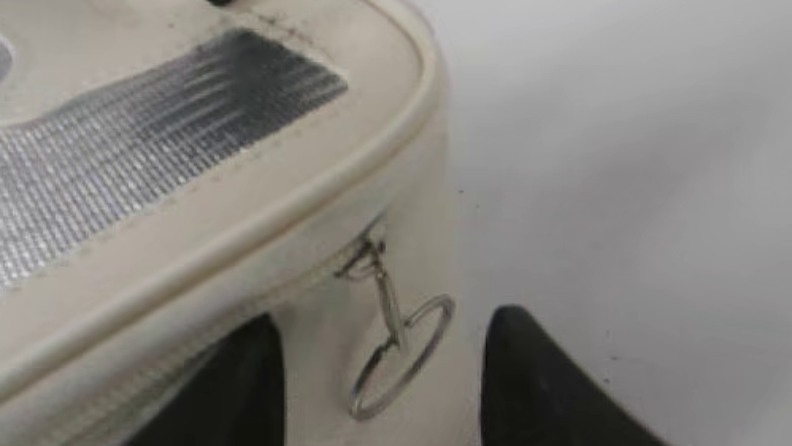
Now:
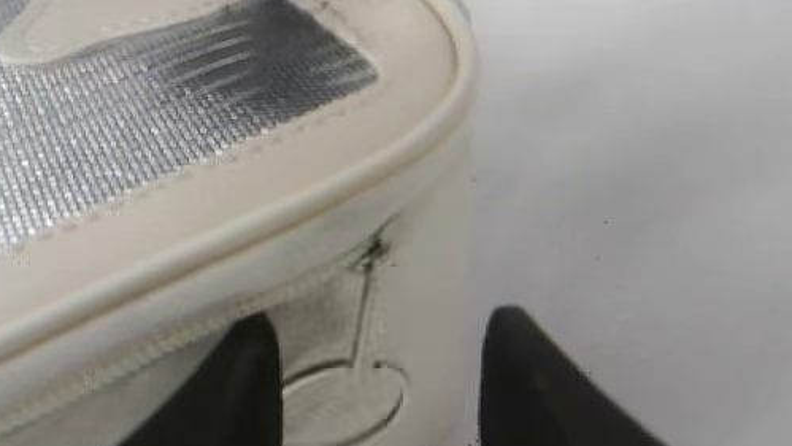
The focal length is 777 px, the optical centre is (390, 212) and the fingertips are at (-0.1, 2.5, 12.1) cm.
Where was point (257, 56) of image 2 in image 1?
[232, 86]
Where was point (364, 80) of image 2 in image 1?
[335, 92]
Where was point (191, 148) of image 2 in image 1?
[174, 176]
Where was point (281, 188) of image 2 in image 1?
[269, 195]
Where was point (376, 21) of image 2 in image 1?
[342, 38]
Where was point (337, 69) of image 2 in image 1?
[308, 86]
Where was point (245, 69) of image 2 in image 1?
[220, 99]
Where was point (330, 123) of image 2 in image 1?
[306, 134]
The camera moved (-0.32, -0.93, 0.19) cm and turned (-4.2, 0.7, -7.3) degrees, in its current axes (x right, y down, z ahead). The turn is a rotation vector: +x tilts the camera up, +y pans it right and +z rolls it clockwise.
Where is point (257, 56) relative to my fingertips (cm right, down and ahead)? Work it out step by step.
In image 1: (232, 86)
Lens distortion: small
Corrected for the turn = (232, 86) rotated by (4.2, -0.7, 7.3) degrees = (241, 6)
Shift in y = 6 - 56 = -50 px
Pixels from centre = 6 - 212 = -206 px
Depth = (focal length × move down - pixels from centre × move ahead) / shift = (777 × (-0.93) - (-206) × 0.19) / (-50) = (-722.61 - (-39.14)) / (-50) = -683.47 / (-50) = 13.7 cm
Right of the camera = (x - centre x) × depth / focal length = (257 - 390) × 13.7 / 777 = -2.3 cm
Down from the camera = (y - centre y) × depth / focal length = (56 - 212) × 13.7 / 777 = -2.8 cm
From the fingertips = (right, down, depth) - fingertips = (-2.3, -2.8, 13.7) - (-0.1, 2.5, 12.1) = (-2.2, -5.3, 1.6) cm
Between the fingers? no
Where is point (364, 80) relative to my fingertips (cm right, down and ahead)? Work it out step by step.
In image 1: (335, 92)
Lens distortion: small
Corrected for the turn = (335, 92) rotated by (4.2, -0.7, 7.3) degrees = (344, 26)
Shift in y = 26 - 80 = -54 px
Pixels from centre = 26 - 212 = -186 px
Depth = (focal length × move down - pixels from centre × move ahead) / shift = (777 × (-0.93) - (-186) × 0.19) / (-54) = (-722.61 - (-35.34)) / (-54) = -687.27 / (-54) = 12.7 cm
Right of the camera = (x - centre x) × depth / focal length = (364 - 390) × 12.7 / 777 = -0.4 cm
Down from the camera = (y - centre y) × depth / focal length = (80 - 212) × 12.7 / 777 = -2.2 cm
From the fingertips = (right, down, depth) - fingertips = (-0.4, -2.2, 12.7) - (-0.1, 2.5, 12.1) = (-0.3, -4.7, 0.6) cm
Between the fingers? no
